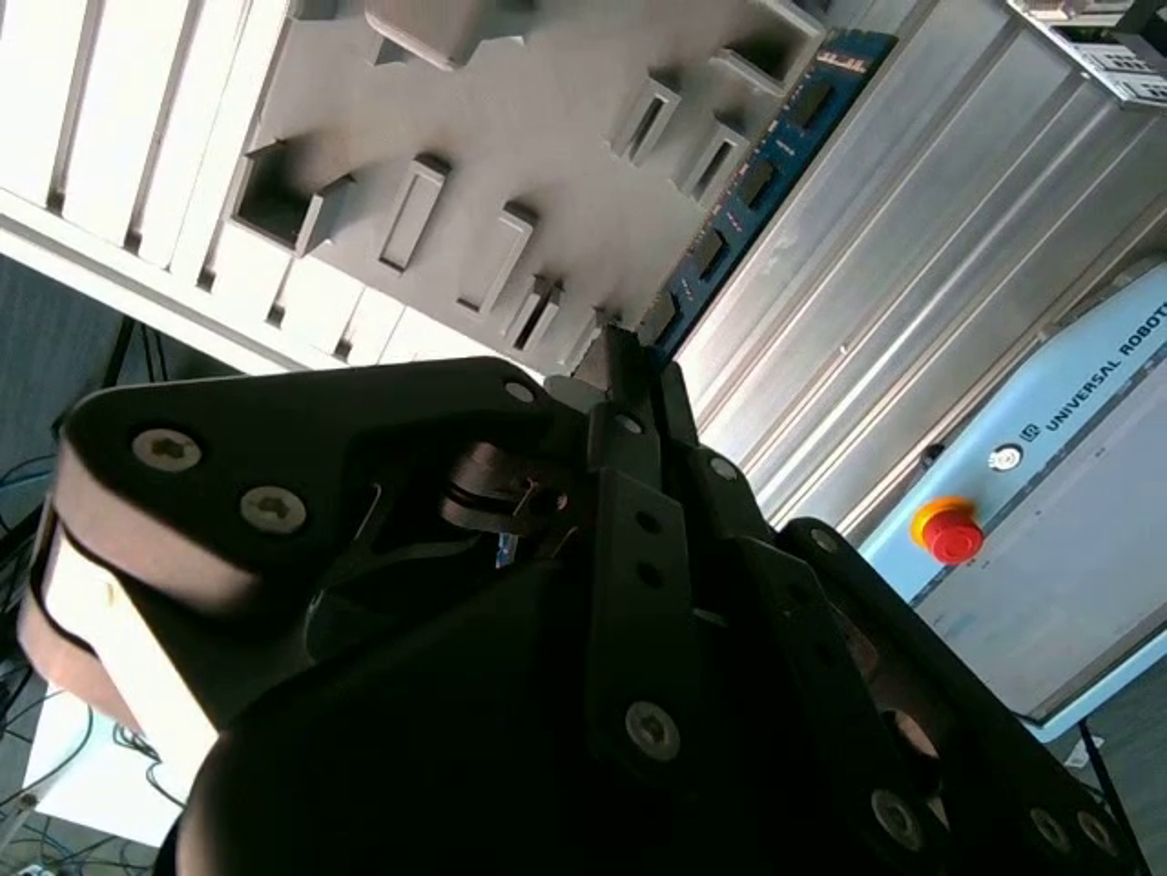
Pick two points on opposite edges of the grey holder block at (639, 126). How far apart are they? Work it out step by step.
True size ≈ 3.8 cm
Edge pixels: (623, 156), (665, 83)
Apparent size = √((665 − 623)² + (156 − 83)²) = 84 px
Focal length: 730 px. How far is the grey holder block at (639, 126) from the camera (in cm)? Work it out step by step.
Depth = focal length × true size ÷ apparent size = 730 × 3.8 ÷ 84 = 33.0 cm
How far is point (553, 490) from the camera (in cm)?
11.7
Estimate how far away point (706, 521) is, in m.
0.116
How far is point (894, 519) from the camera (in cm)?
40.4
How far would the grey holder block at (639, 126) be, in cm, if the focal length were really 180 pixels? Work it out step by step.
Depth = focal length × true size ÷ apparent size = 180 × 3.8 ÷ 84 = 8.1 cm
